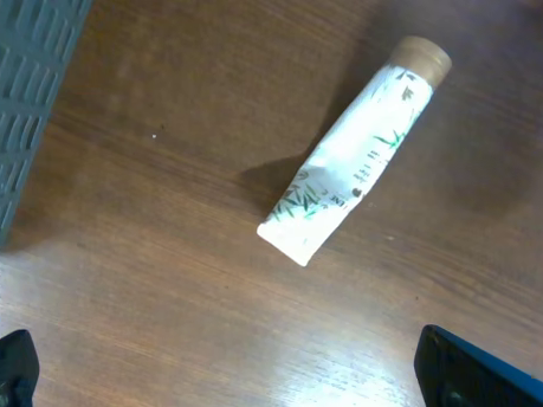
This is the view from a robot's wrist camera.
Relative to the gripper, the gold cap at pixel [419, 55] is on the right.
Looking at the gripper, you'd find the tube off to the right in this shot.
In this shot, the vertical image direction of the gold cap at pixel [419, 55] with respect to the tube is up.
